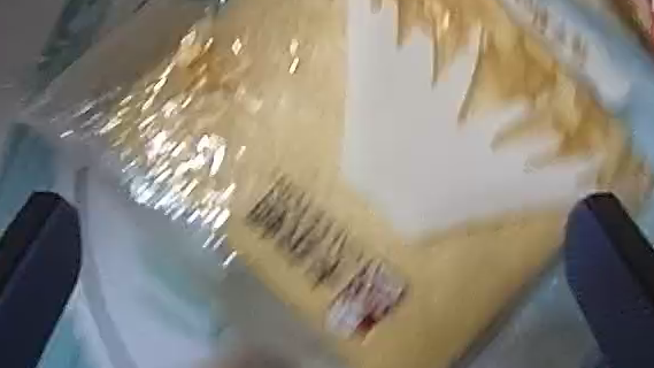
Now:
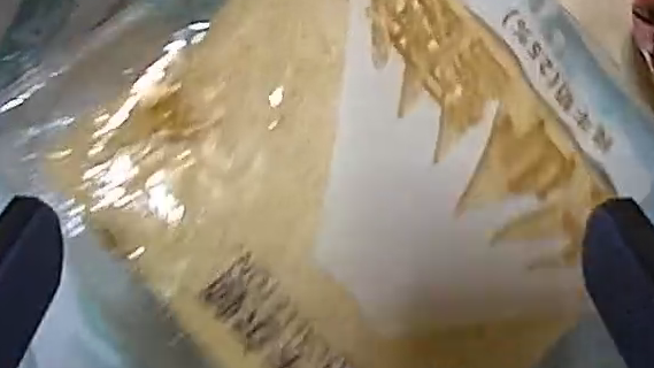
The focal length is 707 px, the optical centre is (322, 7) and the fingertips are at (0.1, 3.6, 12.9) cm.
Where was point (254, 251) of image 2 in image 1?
[289, 174]
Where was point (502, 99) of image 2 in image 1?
[485, 24]
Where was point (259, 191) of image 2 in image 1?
[287, 124]
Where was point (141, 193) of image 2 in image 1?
[188, 138]
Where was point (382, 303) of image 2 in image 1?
[405, 205]
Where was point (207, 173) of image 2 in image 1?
[242, 114]
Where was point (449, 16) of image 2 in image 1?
out of view
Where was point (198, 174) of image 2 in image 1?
[235, 116]
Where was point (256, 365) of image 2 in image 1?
[301, 275]
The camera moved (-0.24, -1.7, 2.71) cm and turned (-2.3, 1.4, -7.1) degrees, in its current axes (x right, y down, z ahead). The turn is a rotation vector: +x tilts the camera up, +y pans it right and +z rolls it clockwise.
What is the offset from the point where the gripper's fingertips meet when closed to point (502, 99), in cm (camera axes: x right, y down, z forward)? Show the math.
Match in image 1: (485, 24)
Lens distortion: small
Without the rotation = (485, 24) rotated by (2.3, -1.4, 7.1) degrees = (465, 15)
Shift in y = 15 - 99 = -84 px
Pixels from centre = 15 - 7 = 8 px
Depth = (focal length * move down - pixels from centre * move ahead) / shift = (707 * (-1.7) - 8 * 2.71) / (-84) = (-1201.9 - 21.68) / (-84) = -1223.58 / (-84) = 14.6 cm
Right of the camera = (x - centre x) * depth / focal length = (502 - 322) * 14.6 / 707 = 3.7 cm
Down from the camera = (y - centre y) * depth / focal length = (99 - 7) * 14.6 / 707 = 1.9 cm
From the fingertips = (right, down, depth) - fingertips = (3.7, 1.9, 14.6) - (0.1, 3.6, 12.9) = (3.6, -1.7, 1.7) cm
Would the fingertips close on that exact spot? no
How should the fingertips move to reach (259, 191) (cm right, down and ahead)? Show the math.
Match in image 1: (287, 124)
Lens distortion: small
Without the rotation = (287, 124) rotated by (2.3, -1.4, 7.1) degrees = (258, 89)
Shift in y = 89 - 191 = -102 px
Pixels from centre = 89 - 7 = 82 px
Depth = (focal length * move down - pixels from centre * move ahead) / shift = (707 * (-1.7) - 82 * 2.71) / (-102) = (-1201.9 - 222.22) / (-102) = -1424.12 / (-102) = 14.0 cm
Right of the camera = (x - centre x) * depth / focal length = (259 - 322) * 14.0 / 707 = -1.2 cm
Down from the camera = (y - centre y) * depth / focal length = (191 - 7) * 14.0 / 707 = 3.6 cm
From the fingertips = (right, down, depth) - fingertips = (-1.2, 3.6, 14.0) - (0.1, 3.6, 12.9) = (-1.3, 0.0, 1.1) cm
Would the fingertips close on that exact spot? maybe
